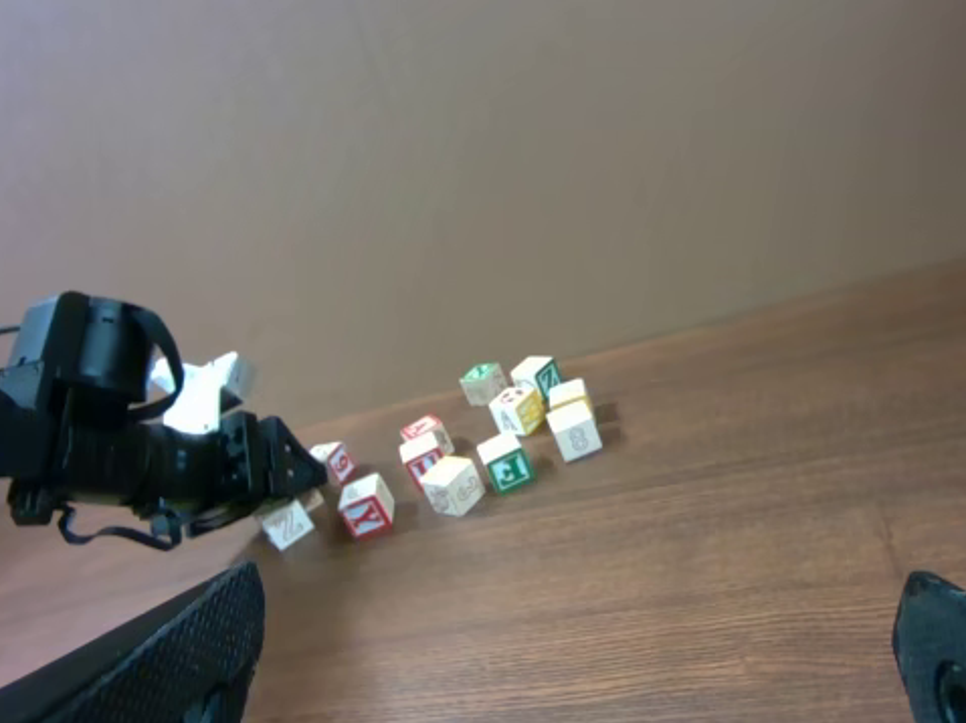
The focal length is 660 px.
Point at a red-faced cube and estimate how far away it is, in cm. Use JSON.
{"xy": [368, 497], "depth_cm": 47.8}
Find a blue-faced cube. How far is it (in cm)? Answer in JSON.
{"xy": [486, 382], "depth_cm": 60.7}
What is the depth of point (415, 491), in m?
0.520
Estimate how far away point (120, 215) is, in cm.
63.4
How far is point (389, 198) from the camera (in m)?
0.601
